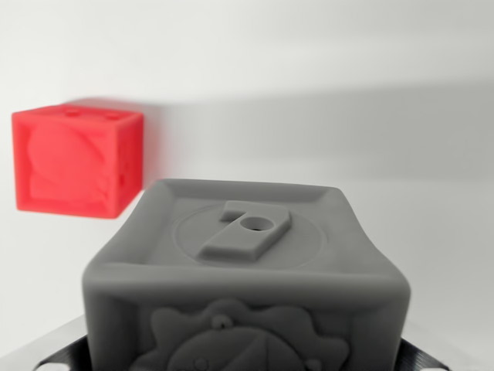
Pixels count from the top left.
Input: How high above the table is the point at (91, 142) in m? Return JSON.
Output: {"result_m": 0.050}
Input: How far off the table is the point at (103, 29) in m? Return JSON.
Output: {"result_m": 0.000}
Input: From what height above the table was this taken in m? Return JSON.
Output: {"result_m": 0.255}
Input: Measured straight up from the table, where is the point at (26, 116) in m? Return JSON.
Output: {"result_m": 0.051}
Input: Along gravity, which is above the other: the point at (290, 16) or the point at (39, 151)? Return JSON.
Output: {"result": "point at (39, 151)"}
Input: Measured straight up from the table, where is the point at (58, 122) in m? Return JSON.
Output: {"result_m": 0.050}
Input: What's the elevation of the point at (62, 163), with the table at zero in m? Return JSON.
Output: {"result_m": 0.051}
